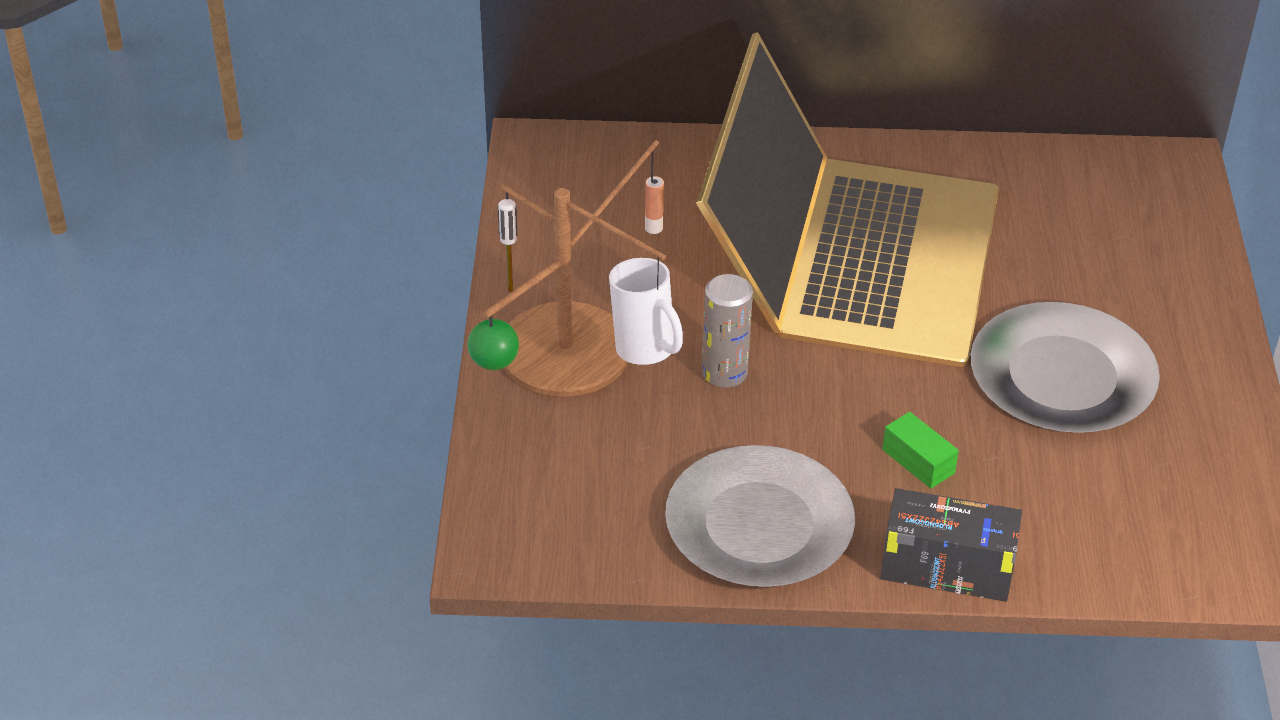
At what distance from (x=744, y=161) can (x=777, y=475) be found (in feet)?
1.311

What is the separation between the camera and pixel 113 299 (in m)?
3.687

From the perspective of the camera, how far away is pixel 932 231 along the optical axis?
106.05 inches

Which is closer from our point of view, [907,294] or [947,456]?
[947,456]

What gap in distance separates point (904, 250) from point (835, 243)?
0.084 m

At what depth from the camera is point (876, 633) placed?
10.455 feet

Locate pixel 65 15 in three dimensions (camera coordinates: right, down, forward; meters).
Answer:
(-1.120, -0.672, 4.274)

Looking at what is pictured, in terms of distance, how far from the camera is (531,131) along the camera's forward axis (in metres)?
2.848

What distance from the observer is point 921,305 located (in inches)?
102.23

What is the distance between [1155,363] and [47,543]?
1.695 metres

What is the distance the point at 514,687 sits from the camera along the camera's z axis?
10.204ft

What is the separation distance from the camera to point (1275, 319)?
3679 mm

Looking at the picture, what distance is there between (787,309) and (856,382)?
0.133 metres

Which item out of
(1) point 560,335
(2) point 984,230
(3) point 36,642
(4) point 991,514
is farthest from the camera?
(3) point 36,642

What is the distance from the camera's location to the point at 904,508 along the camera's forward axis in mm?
2276

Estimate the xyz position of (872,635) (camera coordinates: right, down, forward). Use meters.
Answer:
(0.338, 0.400, 3.184)

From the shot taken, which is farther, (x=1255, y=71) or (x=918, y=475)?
(x=1255, y=71)

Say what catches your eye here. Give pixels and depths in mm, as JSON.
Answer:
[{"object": "mug", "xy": [643, 312], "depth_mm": 2370}, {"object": "ball", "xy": [493, 344], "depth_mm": 2392}]
